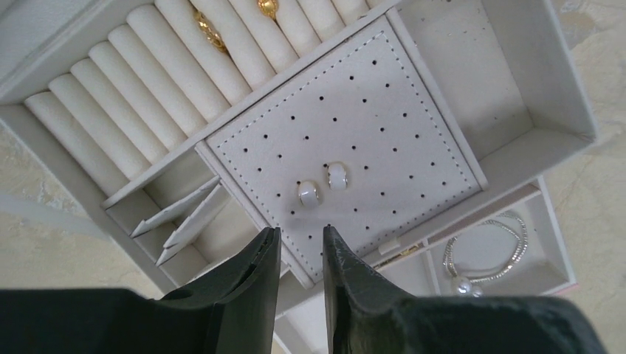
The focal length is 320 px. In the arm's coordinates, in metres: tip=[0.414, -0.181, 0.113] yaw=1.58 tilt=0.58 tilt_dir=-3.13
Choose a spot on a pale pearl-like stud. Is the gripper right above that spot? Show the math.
Pale pearl-like stud: at (337, 171)
Spot straight below the gripper: (302, 219)
Gap right in the picture ≈ 0.017 m
Gap up in the picture ≈ 0.027 m
Picture right, in the arm's axes = (cos(yaw), sin(yaw)) = (cos(1.58), sin(1.58)) = (-0.009, 1.000)
Picture up, in the arm's axes = (-sin(yaw), cos(yaw)) = (-1.000, -0.009)
Move = gap right × picture right + gap up × picture up = 0.017 × (-0.009, 1.000) + 0.027 × (-1.000, -0.009) = (-0.027, 0.017) m
Goal = tip + move = (0.414, -0.181) + (-0.027, 0.017) = (0.387, -0.164) m
Distance to move = √((-0.027)² + 0.017²) = 0.032 m
Lined up (within 0.02 m)? 0.032 ≥ 0.02, so no
